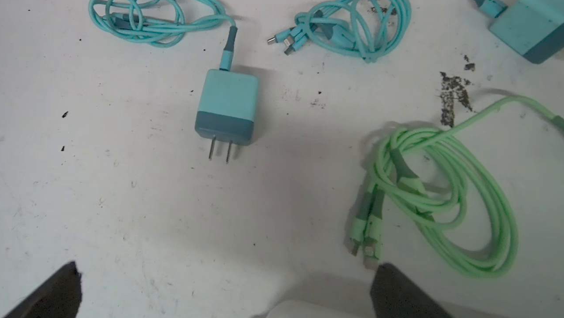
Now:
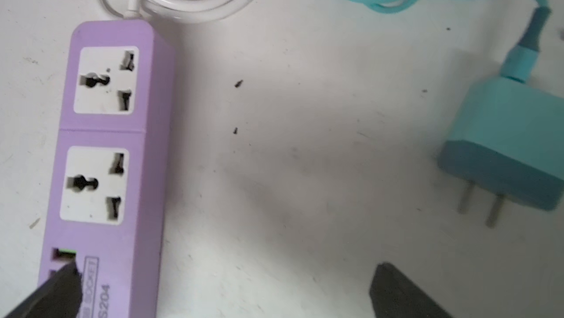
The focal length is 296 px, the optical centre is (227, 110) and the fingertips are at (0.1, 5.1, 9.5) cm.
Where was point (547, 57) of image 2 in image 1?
[260, 55]
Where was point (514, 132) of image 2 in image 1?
[222, 99]
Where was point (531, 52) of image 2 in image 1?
[229, 52]
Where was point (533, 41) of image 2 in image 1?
[230, 46]
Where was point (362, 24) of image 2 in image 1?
[151, 56]
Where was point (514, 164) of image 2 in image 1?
[226, 118]
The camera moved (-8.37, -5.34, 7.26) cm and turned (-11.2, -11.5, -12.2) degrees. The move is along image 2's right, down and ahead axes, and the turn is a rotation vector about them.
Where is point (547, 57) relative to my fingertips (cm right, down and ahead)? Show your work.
Same point in image 1: (260, 55)
Lens distortion: small
With the camera's turn undone = (260, 55) rotated by (11.2, 11.5, 12.2) degrees = (345, 4)
Parallax in x = 345 - 547 = -202 px
Pixels from centre = 345 - 227 = 118 px
Depth = (focal length × move right - pixels from centre × move ahead) / parallax = (296 × (-8.37) - 118 × 7.26) / (-202) = (-2477.52 - 856.68) / (-202) = -3334.2 / (-202) = 16.5 cm
Right of the camera ≈ 17.9 cm
Down from the camera ≈ -2.8 cm
From the fingertips = (right, down, depth) - fingertips = (17.9, -2.8, 16.5) - (0.1, 5.1, 9.5) = (17.8, -7.9, 7.0) cm
Would closing now pinch that exact spot? no
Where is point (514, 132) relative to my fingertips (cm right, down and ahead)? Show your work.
Same point in image 1: (222, 99)
Lens distortion: small
With the camera's turn undone = (222, 99) rotated by (11.2, 11.5, 12.2) degrees = (291, 45)
Parallax in x = 291 - 514 = -223 px
Pixels from centre = 291 - 227 = 64 px
Depth = (focal length × move right - pixels from centre × move ahead) / parallax = (296 × (-8.37) - 64 × 7.26) / (-223) = (-2477.52 - 464.64) / (-223) = -2942.16 / (-223) = 13.2 cm
Right of the camera = (x - centre x) × depth / focal length = (514 - 227) × 13.2 / 296 = 12.8 cm
Down from the camera = (y - centre y) × depth / focal length = (132 - 110) × 13.2 / 296 = 1.0 cm
From the fingertips = (right, down, depth) - fingertips = (12.8, 1.0, 13.2) - (0.1, 5.1, 9.5) = (12.7, -4.1, 3.7) cm
Would closing now pinch that exact spot? no
